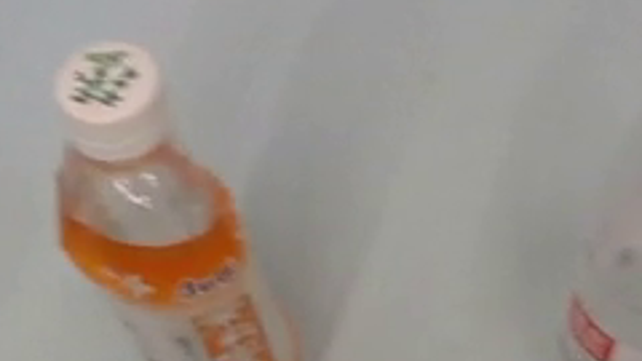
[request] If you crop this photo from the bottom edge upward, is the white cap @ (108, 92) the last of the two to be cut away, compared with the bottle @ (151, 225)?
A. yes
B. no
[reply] A
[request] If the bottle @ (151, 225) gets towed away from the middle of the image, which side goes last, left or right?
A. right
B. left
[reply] A
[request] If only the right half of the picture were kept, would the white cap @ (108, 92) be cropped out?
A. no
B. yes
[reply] B
